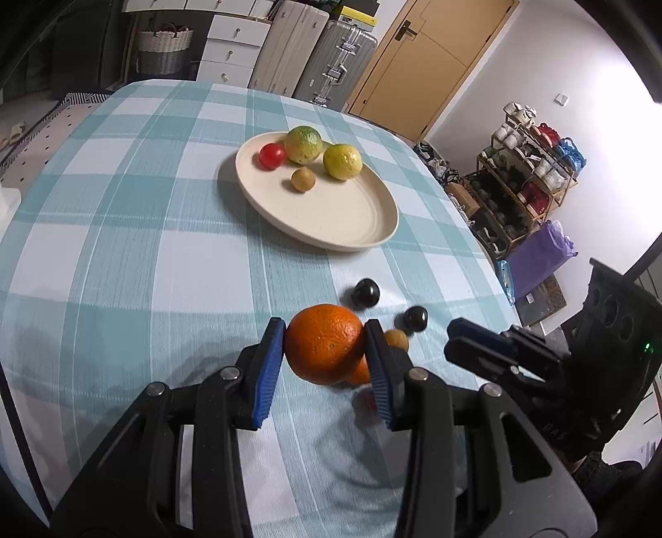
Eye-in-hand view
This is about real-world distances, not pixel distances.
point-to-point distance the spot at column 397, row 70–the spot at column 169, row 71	179.8 cm
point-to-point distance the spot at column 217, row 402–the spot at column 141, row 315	12.1 cm
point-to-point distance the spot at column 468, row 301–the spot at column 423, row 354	13.6 cm
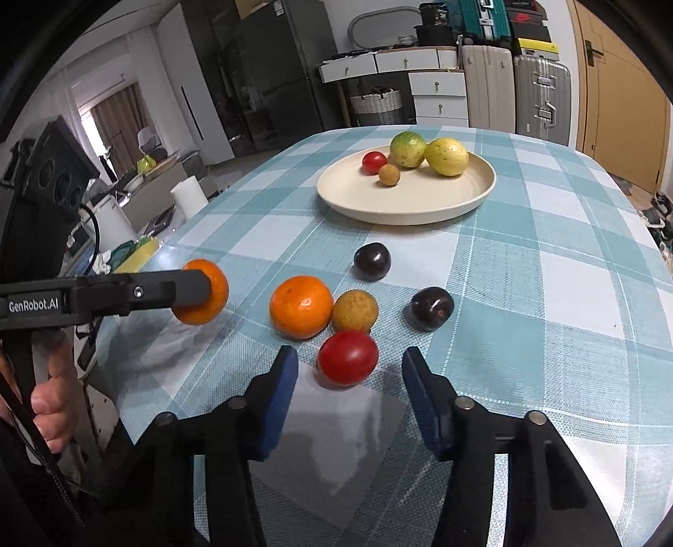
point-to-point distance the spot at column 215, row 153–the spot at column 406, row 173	317.3 cm
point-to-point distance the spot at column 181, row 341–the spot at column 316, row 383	13.7 cm
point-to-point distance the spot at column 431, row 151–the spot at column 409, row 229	11.6 cm
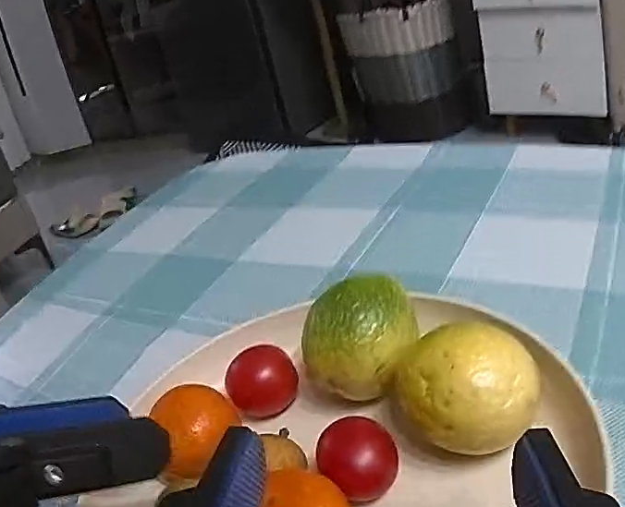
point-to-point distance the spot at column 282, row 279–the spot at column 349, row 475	18.4 cm
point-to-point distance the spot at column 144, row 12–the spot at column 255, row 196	204.4 cm
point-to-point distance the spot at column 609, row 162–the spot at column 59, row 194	246.5 cm
